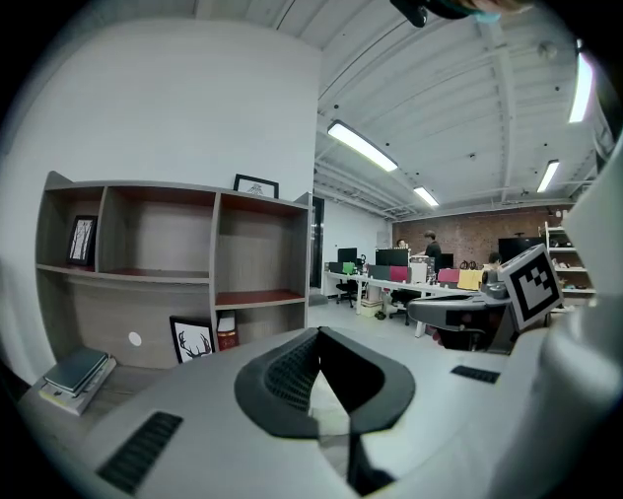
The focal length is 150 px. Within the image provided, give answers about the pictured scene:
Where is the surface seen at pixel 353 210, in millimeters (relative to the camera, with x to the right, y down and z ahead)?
(1222, -1145, 4186)

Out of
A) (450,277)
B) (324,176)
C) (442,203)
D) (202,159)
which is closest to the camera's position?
(202,159)

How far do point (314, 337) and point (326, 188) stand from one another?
12.162ft

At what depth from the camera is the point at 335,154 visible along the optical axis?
2.213 meters

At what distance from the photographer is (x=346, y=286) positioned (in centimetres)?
339.3

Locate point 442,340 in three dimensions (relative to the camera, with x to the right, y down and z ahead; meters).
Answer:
(0.186, 0.130, 0.149)

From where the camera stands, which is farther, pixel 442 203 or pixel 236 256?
pixel 442 203

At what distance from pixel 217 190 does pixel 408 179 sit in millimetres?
3608

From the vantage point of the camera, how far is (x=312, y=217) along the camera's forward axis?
12.361ft

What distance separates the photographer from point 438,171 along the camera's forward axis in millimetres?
2180

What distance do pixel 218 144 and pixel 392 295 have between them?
118.67 inches

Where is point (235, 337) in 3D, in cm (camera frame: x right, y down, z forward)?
(-18.2, 20.9, 30.1)

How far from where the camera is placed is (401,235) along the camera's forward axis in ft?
15.659

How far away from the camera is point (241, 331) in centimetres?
44.1

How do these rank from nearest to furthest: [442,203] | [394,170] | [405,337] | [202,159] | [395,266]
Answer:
[202,159]
[405,337]
[395,266]
[394,170]
[442,203]

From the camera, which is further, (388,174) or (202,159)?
(388,174)

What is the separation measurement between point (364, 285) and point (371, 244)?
1934 millimetres

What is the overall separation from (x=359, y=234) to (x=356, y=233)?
12.7cm

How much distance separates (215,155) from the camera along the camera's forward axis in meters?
0.403

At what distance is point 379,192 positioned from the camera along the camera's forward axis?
3.332 metres

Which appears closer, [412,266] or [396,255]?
[412,266]

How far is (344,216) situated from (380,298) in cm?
233.4

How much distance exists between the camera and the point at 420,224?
13.912 ft
